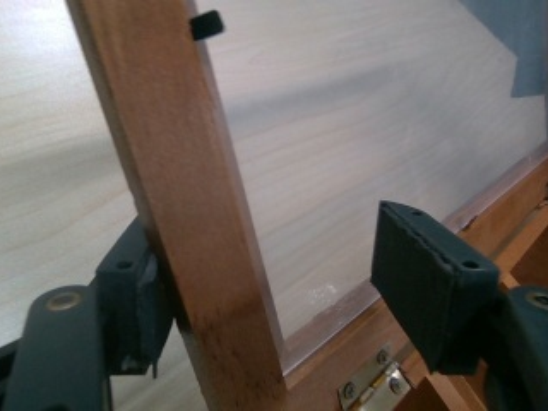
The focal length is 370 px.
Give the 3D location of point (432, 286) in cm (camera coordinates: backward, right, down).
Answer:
(-7.7, 3.2, 1.6)

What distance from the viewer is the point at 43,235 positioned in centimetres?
13.5

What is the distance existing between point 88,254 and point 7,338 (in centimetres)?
3.8

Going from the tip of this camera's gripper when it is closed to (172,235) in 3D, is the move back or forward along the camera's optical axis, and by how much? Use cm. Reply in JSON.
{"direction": "back", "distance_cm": 4.7}

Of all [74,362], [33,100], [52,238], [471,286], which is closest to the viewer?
[74,362]

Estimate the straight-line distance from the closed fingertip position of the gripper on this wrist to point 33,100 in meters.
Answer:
0.131

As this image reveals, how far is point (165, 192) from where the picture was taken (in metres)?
0.066

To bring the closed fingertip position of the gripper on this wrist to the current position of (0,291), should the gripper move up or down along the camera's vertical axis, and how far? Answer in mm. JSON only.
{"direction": "down", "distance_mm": 22}

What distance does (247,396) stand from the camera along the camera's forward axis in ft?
0.262

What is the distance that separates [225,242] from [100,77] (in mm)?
37

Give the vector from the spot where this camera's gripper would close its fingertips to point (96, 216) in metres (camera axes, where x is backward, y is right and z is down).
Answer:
(-0.034, -0.073, -0.003)

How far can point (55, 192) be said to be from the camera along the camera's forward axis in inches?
5.70

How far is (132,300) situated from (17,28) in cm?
18.5

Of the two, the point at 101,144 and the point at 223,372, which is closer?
the point at 223,372

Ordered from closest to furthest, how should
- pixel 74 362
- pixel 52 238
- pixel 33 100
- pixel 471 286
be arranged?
pixel 74 362 → pixel 471 286 → pixel 52 238 → pixel 33 100

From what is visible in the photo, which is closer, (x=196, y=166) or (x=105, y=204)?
(x=196, y=166)

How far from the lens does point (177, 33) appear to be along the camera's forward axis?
0.065 metres

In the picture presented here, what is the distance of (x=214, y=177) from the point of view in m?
0.072

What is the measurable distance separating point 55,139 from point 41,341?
0.425 ft

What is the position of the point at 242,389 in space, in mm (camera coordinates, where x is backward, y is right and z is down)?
(-79, -7, 39)

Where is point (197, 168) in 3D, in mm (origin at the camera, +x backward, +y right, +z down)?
(-69, -14, -7)

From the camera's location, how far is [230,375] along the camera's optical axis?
0.077 metres

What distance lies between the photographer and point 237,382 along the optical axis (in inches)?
3.07

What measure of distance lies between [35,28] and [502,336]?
0.228 meters

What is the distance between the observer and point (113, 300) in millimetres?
65

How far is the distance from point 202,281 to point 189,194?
0.68 inches
